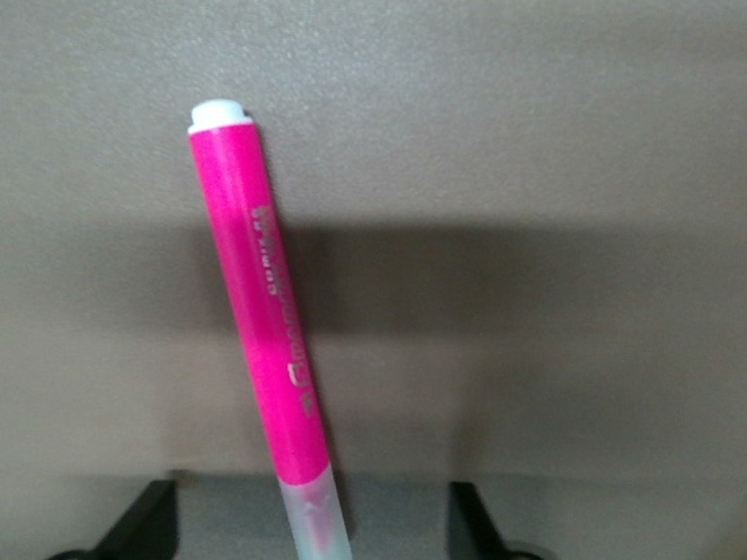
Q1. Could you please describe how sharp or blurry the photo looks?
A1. The photo looks somewhat soft and grainy, so fine details are not crisp.

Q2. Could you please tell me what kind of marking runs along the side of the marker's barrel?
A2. Silvery printed lettering

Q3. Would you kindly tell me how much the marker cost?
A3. I'm sorry, but the marker's price can't be told from this photo.

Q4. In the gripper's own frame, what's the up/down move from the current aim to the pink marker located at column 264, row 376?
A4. Up 1.8 inches.

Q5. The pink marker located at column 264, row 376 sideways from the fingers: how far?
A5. Left 0.4 inches.

